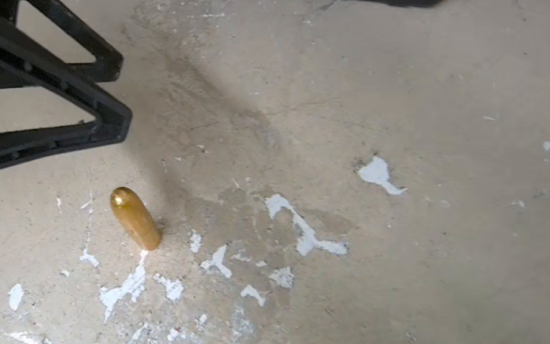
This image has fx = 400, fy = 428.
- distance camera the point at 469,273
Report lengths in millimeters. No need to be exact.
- 290 millimetres.
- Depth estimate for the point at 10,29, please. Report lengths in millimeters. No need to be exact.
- 124 millimetres.
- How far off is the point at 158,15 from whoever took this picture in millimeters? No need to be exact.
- 374 millimetres.
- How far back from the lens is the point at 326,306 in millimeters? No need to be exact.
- 272 millimetres.
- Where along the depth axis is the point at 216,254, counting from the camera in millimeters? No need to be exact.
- 280 millimetres.
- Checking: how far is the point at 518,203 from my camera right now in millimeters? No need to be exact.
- 314 millimetres.
